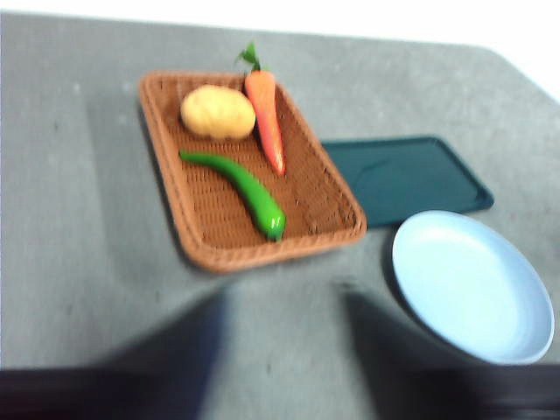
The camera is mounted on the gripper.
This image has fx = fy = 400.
- Check which of the carrot at pixel (265, 118) and point (495, 185) is farther from the camera.
- I'd go with point (495, 185).
- How far is the dark green tray at pixel (411, 175) from me, looking through this camera?
- Close to 60.1 centimeters.
- Looking at this photo, what's the depth of the yellow oval fruit at pixel (217, 112)?
- Somewhere near 47.8 centimeters.
- For this image, determine the depth of the pepper at pixel (241, 188).
- It's about 44.6 centimeters away.
- I need to know: is point (83, 355) over 20 centimeters from the camera? Return a boolean.
- True
